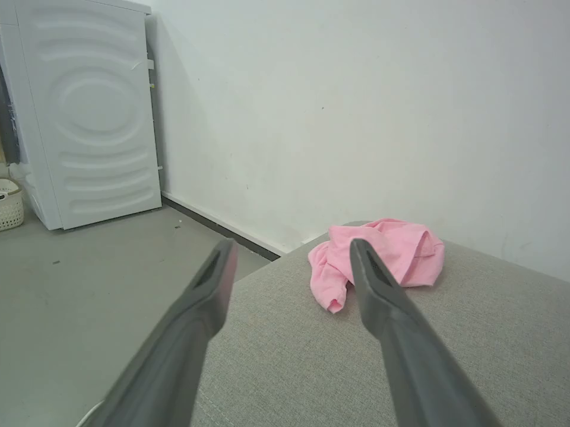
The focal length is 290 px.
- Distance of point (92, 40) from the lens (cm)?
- About 106 cm
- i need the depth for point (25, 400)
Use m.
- About 0.63 m
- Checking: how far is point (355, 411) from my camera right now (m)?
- About 0.25 m
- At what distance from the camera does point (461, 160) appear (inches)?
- About 25 in
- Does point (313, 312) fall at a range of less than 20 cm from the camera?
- No
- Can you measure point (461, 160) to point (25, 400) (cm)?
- About 107 cm
